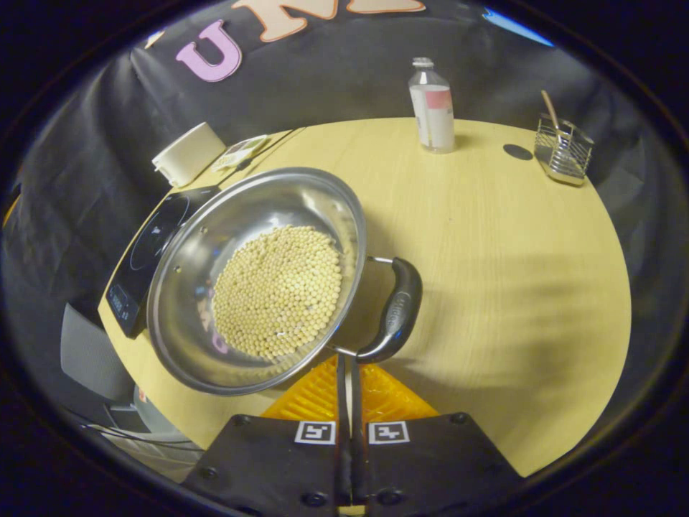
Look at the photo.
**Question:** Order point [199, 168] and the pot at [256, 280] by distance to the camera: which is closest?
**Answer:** The pot at [256, 280].

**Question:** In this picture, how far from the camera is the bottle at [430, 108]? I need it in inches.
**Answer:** About 10.0 in from the camera.

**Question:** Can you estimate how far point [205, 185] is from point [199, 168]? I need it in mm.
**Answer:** 150 mm

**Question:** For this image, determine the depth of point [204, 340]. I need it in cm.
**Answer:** I'd say 21.8 cm.

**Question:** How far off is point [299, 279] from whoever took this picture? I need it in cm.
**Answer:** 24.3 cm, roughly.

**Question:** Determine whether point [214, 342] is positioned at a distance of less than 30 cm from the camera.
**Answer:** Yep

